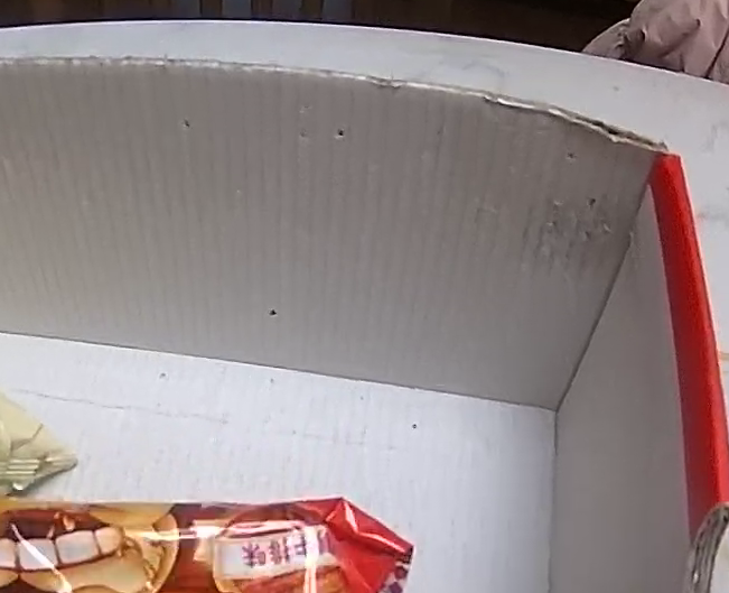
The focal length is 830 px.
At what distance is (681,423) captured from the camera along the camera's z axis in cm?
14.8

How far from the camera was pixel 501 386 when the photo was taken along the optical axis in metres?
0.258

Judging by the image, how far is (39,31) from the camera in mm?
400

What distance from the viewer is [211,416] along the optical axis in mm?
252

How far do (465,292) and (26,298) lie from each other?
0.449 feet

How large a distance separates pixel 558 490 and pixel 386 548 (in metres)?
0.112

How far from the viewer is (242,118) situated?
19.9 cm

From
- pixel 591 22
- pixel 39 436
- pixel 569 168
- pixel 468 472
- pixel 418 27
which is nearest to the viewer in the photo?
pixel 569 168

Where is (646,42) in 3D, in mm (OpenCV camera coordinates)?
(233, -207, 627)

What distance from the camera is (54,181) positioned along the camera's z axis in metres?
0.217

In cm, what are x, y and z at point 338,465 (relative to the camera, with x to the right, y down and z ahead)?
(-0.7, 5.0, 24.5)

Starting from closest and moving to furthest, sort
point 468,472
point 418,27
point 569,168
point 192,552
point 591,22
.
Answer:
point 192,552, point 569,168, point 468,472, point 418,27, point 591,22

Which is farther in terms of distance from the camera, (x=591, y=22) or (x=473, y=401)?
(x=591, y=22)

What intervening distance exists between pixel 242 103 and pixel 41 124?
5.4cm

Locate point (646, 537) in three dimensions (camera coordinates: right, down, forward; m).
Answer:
(0.058, 0.045, 0.156)

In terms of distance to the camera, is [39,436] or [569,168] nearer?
[569,168]

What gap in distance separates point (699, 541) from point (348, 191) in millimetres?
121

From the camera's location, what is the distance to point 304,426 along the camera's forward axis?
25.2 centimetres

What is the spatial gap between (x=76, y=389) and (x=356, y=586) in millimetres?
149

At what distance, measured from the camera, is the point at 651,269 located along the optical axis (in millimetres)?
182

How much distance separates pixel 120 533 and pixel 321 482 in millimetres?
111

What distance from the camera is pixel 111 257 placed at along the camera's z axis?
236 millimetres

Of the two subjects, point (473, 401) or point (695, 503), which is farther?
point (473, 401)
